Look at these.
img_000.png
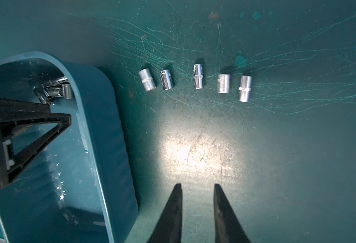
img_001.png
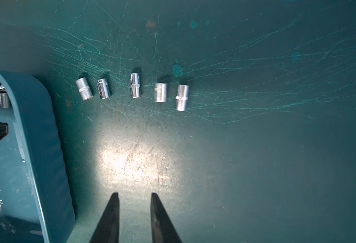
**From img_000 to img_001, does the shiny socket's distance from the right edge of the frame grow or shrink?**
grow

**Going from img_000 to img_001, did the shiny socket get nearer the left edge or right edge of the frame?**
left edge

